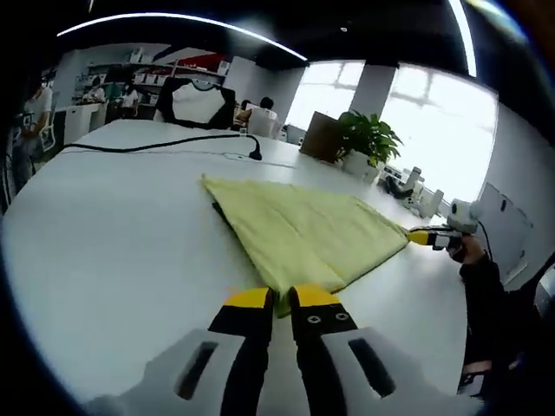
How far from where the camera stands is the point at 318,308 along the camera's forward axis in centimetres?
8.2

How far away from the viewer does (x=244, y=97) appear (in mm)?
4339

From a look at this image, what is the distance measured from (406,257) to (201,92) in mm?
1162

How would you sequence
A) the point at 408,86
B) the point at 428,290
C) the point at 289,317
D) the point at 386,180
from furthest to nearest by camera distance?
the point at 408,86
the point at 386,180
the point at 428,290
the point at 289,317

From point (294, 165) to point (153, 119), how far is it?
2.627 ft

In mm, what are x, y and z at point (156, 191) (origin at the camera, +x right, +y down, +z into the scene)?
(-160, -19, 189)

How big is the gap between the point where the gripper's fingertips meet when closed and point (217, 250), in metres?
0.061

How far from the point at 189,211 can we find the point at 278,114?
471.9 cm

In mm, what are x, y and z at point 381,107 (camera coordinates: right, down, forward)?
(1490, -1498, 2170)

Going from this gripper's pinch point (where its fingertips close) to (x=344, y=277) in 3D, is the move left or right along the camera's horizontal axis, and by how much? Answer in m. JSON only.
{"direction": "right", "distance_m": 0.062}

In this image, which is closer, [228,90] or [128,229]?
[128,229]

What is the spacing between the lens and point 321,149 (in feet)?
3.228

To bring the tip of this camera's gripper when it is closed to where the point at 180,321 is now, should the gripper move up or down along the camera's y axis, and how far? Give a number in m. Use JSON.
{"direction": "down", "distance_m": 0.019}

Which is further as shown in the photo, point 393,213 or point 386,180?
point 386,180

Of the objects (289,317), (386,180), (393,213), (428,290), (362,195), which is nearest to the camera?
(289,317)

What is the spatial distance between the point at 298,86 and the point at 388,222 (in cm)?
445.2

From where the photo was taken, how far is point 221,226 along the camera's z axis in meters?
0.181

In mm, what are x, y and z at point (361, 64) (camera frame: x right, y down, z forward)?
(1431, -2606, 2376)

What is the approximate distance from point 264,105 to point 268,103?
0.063 metres

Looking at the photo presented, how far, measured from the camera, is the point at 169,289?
0.314 feet

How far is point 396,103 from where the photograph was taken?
6.619ft

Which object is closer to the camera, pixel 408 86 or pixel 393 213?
pixel 393 213

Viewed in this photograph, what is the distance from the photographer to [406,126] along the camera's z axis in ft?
6.453

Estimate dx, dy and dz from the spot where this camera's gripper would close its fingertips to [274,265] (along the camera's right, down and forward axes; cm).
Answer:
(-0.5, -0.2, 1.8)

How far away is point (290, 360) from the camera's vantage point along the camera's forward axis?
0.080 m

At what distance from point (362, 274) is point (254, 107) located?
3015 millimetres

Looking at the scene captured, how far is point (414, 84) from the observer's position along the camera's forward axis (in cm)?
170.5
